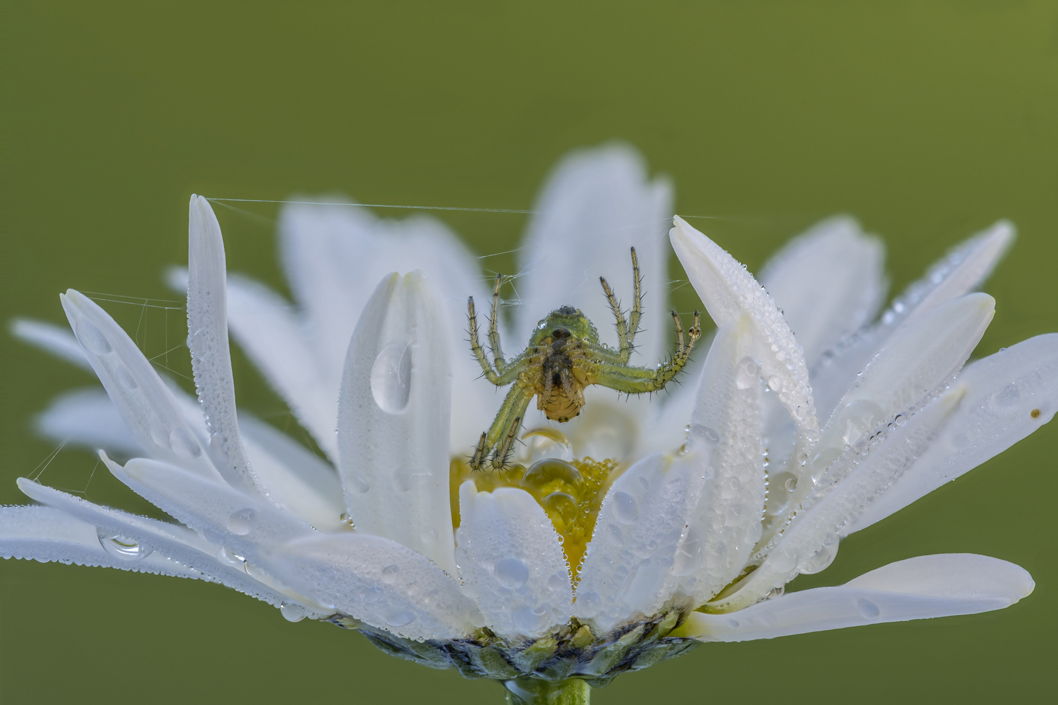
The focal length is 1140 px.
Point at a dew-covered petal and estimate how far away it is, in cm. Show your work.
Position in the image: (875, 597)
Edges: (678, 632), (1027, 575)
Size in pixels = sqrt((1027 - 678)^2 + (632 - 575)^2) = 354 px
True size ≈ 1.5 cm
Distance = focal length * true size / size in pixels = 1140 * 1.5 / 354 = 4.8 cm
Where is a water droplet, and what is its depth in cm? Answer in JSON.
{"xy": [392, 377], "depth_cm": 5.0}
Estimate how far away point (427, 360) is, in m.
0.050
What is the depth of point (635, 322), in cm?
7.4
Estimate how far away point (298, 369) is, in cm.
6.9
